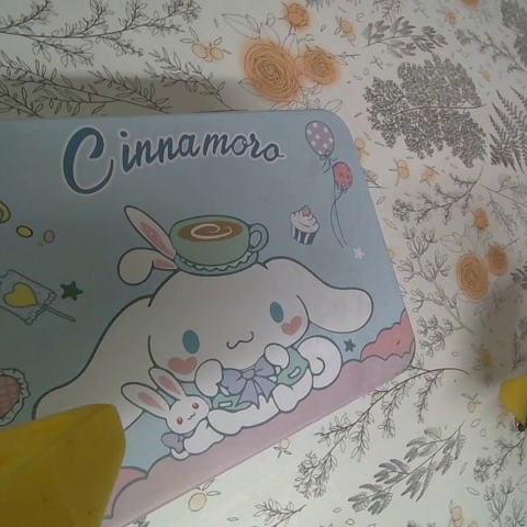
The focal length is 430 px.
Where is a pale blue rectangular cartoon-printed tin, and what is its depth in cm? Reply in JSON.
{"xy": [184, 271], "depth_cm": 15.0}
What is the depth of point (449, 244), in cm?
34.6
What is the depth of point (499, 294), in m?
0.37
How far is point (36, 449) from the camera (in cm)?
7.0
